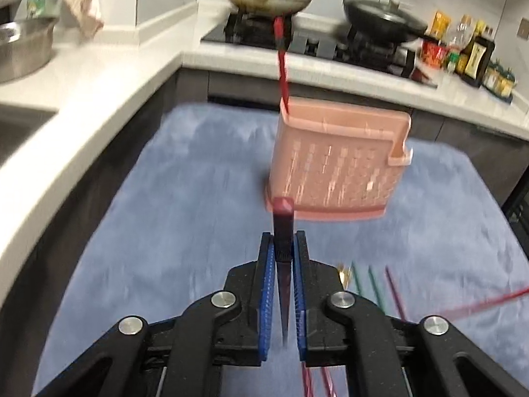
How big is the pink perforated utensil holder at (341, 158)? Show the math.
Real size ~ 16.3 cm
Opposite edges: (332, 219), (349, 105)
Size in pixels = sqrt((349 - 332)**2 + (219 - 105)**2) = 115 px
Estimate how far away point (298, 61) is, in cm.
80.5
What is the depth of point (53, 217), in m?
0.315
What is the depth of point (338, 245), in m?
0.393
